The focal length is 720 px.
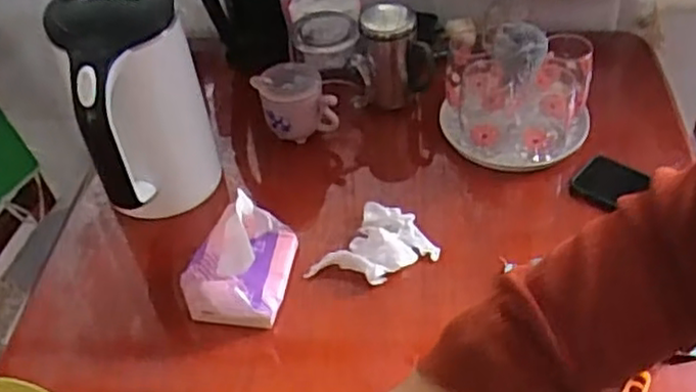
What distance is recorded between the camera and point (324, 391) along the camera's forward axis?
70.3 cm

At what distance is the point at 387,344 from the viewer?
0.727m

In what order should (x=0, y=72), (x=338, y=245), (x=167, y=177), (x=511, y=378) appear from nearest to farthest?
(x=511, y=378)
(x=338, y=245)
(x=167, y=177)
(x=0, y=72)

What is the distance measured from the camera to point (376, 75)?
3.135ft

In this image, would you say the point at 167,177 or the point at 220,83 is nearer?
the point at 167,177

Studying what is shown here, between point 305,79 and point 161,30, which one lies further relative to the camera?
point 305,79

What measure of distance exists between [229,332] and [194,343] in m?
0.037

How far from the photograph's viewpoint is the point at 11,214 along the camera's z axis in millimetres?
1169

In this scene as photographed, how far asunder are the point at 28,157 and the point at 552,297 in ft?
3.371

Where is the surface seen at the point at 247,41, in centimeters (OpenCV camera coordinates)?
(-13.9, -21.4, 103.0)

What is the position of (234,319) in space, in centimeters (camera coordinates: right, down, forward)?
(-11.7, 12.9, 73.7)

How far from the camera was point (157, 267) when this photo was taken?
0.835 metres

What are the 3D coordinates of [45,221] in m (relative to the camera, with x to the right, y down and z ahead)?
(-0.511, 0.046, 1.236)

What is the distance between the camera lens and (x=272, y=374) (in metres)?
0.710

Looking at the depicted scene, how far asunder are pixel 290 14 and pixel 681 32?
0.620 metres

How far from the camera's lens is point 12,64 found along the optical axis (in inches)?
49.02

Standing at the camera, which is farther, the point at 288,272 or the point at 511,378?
the point at 288,272

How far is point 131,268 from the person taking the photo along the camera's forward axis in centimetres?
82.5

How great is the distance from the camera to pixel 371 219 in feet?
2.696

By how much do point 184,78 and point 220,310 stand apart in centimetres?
26.9

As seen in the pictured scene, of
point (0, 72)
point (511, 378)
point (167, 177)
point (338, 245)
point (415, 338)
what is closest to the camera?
point (511, 378)

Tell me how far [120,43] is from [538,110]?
1.680 ft

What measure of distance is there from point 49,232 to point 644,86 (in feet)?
3.367
